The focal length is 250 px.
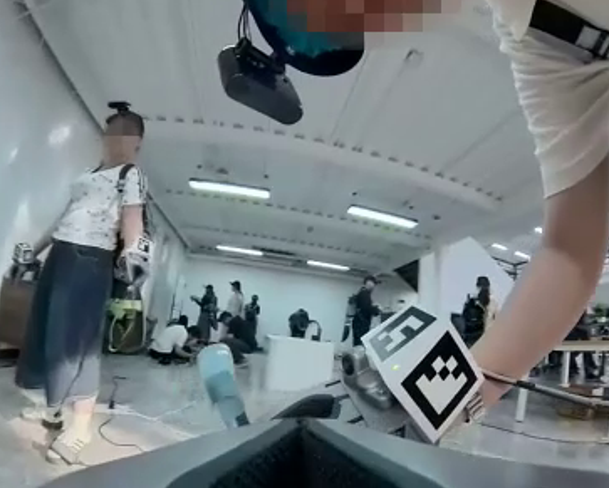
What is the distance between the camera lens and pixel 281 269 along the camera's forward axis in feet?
21.64

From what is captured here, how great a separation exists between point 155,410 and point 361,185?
4.11m

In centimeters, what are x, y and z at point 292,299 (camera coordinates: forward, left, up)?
(635.5, 30.2, -141.1)

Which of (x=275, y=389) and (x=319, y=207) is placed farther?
(x=319, y=207)

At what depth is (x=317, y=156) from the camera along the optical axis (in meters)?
3.51

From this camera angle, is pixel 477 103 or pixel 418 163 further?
pixel 418 163

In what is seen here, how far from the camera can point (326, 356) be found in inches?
122.17

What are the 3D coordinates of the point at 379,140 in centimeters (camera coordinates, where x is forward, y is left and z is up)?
(333.9, -99.6, 141.6)

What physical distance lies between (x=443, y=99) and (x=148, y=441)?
155.44 inches

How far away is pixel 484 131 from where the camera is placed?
9.135 ft

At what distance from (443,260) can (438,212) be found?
5.284ft

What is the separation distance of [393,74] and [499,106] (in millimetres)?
1253

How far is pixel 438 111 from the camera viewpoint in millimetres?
2716

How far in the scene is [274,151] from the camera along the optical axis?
3.51 m

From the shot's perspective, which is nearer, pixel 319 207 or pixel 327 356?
pixel 327 356

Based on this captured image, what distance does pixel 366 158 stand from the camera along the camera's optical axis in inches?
143.34

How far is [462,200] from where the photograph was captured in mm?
3954
